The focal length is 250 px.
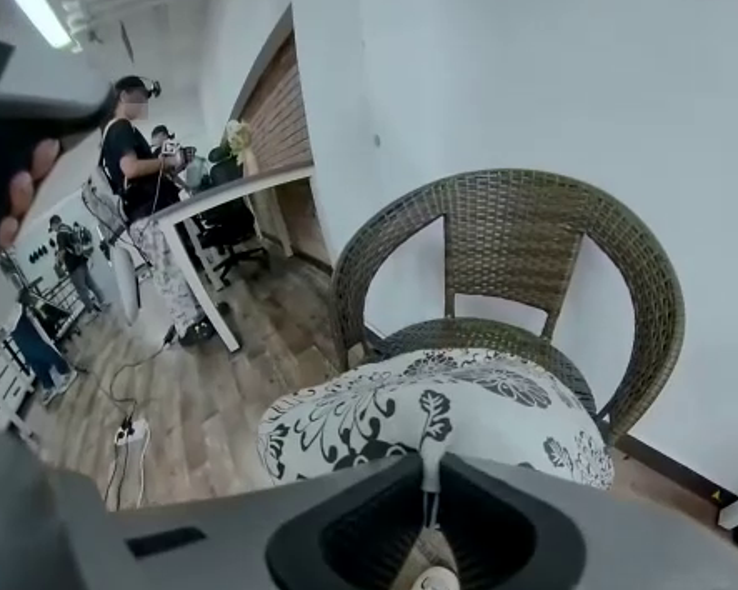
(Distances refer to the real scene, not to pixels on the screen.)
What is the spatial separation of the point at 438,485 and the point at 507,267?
0.465m

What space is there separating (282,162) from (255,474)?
1.872 metres

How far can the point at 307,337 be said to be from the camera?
124.7cm

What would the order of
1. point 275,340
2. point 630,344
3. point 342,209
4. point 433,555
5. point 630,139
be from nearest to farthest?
point 630,139, point 630,344, point 433,555, point 342,209, point 275,340

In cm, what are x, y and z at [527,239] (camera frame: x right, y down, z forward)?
(29.3, -11.5, 41.4)

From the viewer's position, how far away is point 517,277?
0.443m

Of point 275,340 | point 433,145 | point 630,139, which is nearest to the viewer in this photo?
point 630,139

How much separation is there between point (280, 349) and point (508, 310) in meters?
1.063

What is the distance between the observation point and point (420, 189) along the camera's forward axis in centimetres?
49.5

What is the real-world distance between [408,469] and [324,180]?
91.9 cm

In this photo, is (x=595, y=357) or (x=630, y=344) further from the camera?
(x=595, y=357)

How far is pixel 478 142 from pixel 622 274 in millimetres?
425

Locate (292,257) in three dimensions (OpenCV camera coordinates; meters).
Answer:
(-0.716, -0.352, 2.389)

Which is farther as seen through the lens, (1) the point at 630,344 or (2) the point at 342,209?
(2) the point at 342,209

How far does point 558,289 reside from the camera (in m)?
0.385

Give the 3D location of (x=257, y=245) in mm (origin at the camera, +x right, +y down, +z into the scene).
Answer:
(-1244, -554, 2807)

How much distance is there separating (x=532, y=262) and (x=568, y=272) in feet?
0.239

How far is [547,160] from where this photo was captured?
0.394 metres

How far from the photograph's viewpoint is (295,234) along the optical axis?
84.89 inches

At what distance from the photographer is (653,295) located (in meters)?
0.201

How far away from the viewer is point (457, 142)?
1.827 feet

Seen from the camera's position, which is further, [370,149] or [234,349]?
[234,349]

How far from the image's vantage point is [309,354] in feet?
3.727
